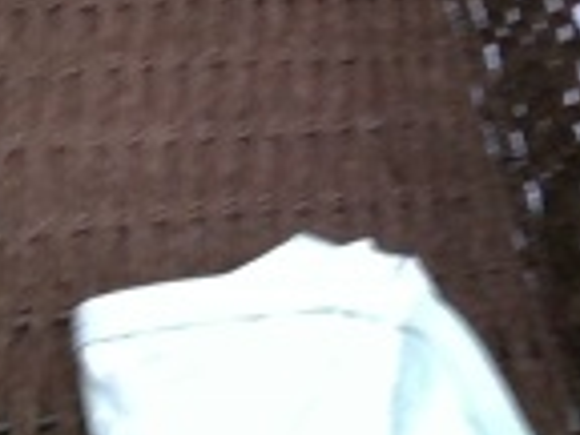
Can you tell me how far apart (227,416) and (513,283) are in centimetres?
9.8

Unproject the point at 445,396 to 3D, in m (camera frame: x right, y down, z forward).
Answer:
(0.038, 0.044, 0.215)

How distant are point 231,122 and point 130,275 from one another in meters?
0.06

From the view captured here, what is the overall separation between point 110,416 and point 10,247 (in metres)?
0.06

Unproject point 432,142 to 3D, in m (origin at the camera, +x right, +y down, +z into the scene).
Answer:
(0.046, -0.024, 0.275)

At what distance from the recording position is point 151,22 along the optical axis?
28.0 centimetres

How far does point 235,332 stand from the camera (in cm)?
22.1

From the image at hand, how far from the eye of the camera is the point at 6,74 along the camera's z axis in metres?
0.27

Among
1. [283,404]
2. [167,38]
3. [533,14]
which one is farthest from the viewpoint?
[167,38]

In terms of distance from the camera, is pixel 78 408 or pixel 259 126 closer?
pixel 78 408

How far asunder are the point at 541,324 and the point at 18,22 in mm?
184

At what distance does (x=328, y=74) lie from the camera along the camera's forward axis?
281 mm

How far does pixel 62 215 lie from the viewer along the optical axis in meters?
0.25

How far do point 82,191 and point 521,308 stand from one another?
0.432ft

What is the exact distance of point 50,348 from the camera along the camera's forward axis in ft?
0.76

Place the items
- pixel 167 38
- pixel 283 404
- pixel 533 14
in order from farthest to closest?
1. pixel 167 38
2. pixel 533 14
3. pixel 283 404

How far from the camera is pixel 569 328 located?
0.25 m

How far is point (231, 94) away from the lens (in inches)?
10.75

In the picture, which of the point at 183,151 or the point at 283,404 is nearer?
the point at 283,404

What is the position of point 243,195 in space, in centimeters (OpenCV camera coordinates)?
(-1.3, -0.7, 25.9)

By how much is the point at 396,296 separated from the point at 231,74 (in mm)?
93

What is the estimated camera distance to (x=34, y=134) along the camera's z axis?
25.8 cm
